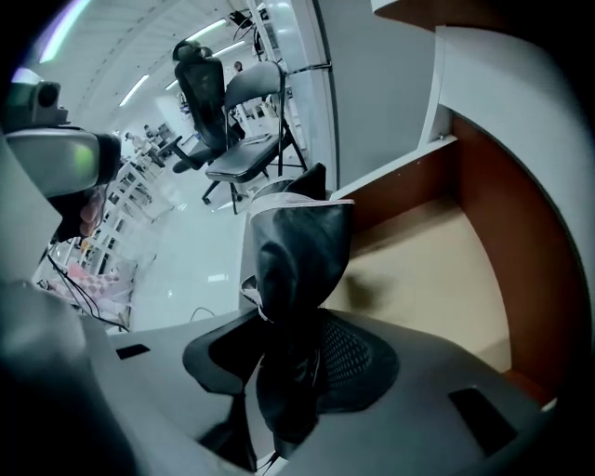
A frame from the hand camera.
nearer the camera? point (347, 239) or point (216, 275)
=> point (347, 239)
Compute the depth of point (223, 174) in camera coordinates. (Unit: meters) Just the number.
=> 0.55
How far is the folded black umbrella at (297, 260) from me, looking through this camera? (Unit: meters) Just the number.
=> 0.08
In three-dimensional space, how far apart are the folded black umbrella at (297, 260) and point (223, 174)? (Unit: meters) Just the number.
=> 0.65
